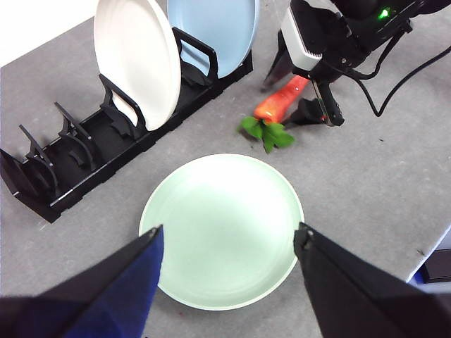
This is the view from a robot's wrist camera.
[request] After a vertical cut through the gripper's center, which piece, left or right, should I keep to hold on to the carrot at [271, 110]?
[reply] right
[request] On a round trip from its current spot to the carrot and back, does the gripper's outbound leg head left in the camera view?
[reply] no
